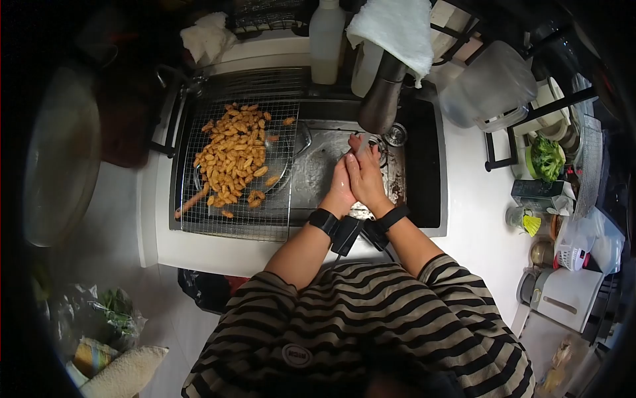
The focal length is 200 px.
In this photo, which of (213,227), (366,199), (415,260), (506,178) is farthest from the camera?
(506,178)

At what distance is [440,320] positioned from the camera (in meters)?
0.196

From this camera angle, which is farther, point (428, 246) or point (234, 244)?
point (234, 244)

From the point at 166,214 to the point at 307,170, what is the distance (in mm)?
456

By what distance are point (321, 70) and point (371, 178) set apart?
0.281 metres

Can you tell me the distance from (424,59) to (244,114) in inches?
16.82

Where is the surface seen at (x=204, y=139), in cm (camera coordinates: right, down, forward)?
(-32.7, -18.3, 42.0)

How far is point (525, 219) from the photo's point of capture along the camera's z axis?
41.9cm

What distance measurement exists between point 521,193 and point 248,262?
828 millimetres

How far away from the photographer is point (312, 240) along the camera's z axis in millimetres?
345

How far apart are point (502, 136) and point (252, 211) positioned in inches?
30.03

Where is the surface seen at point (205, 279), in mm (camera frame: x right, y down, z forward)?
(-376, 201, 493)

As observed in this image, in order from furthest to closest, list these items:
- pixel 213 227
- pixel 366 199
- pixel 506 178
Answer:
1. pixel 506 178
2. pixel 213 227
3. pixel 366 199

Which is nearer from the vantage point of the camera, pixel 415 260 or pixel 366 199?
pixel 415 260

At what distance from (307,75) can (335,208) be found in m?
0.350

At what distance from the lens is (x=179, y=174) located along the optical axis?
419mm

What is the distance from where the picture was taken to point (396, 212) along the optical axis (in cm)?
35.9

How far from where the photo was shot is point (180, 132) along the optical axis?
41.7 cm

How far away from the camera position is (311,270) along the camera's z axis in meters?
0.344

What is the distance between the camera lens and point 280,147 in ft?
1.859

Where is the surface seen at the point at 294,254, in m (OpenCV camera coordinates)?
(-0.063, 0.072, 0.327)

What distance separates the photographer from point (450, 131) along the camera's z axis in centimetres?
46.5

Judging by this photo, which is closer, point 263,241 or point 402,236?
point 402,236
